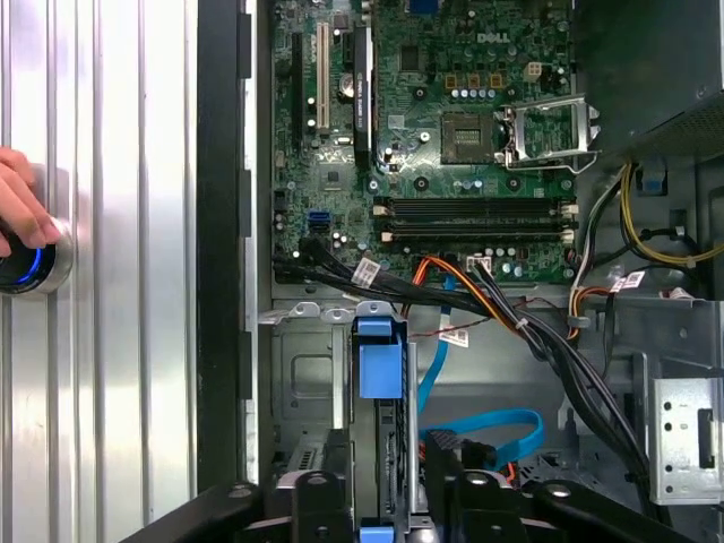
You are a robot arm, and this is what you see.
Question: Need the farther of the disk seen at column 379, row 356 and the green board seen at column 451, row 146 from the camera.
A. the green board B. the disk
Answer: A

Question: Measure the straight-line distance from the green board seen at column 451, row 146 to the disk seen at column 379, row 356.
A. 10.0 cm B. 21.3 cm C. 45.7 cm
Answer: B

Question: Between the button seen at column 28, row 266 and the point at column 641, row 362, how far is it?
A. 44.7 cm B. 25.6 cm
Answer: A

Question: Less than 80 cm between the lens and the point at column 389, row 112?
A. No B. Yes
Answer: B

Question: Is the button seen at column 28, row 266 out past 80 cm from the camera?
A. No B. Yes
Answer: A

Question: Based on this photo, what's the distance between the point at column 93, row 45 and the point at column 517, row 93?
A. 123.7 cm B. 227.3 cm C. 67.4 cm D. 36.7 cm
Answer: D

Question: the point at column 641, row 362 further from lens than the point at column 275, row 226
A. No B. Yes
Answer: A

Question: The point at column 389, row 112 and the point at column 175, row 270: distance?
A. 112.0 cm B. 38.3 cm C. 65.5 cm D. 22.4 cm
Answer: D

